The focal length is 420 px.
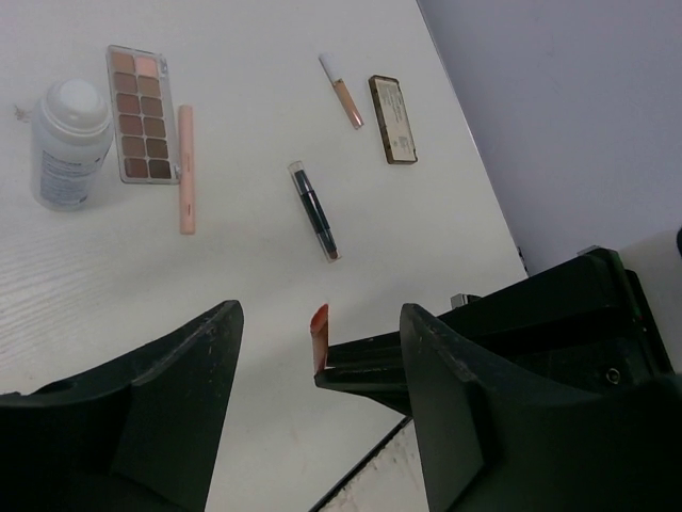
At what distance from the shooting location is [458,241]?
2.105ft

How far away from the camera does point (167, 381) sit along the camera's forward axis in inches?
3.43

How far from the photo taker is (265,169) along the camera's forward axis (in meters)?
0.460

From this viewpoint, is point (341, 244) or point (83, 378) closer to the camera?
point (83, 378)

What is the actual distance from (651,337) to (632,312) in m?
0.011

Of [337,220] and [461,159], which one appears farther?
[461,159]

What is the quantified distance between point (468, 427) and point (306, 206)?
41.8cm

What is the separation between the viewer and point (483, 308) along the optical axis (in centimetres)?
17.0

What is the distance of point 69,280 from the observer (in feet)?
1.090

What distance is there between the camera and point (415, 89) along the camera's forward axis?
0.646 metres

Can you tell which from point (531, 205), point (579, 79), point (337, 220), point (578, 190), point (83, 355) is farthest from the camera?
point (531, 205)

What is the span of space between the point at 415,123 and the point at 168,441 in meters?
0.617

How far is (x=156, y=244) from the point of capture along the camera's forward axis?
0.377 m

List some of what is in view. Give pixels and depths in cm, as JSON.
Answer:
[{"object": "pink stick", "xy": [187, 169], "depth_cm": 40.0}, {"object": "dark-framed compact", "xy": [391, 117], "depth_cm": 58.7}, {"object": "white cap", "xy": [329, 65], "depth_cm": 54.3}, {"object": "white bottle", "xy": [69, 144], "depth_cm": 23.5}, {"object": "pinkish-brown palette", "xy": [142, 115], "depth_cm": 38.7}, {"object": "black stick", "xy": [314, 210], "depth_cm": 47.7}]

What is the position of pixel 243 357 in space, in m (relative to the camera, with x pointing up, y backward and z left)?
(-0.093, -0.406, 0.091)

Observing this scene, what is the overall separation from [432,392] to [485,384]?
3.2cm

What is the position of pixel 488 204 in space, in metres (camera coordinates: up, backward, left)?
(0.099, -0.710, -0.259)

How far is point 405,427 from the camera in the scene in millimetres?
513
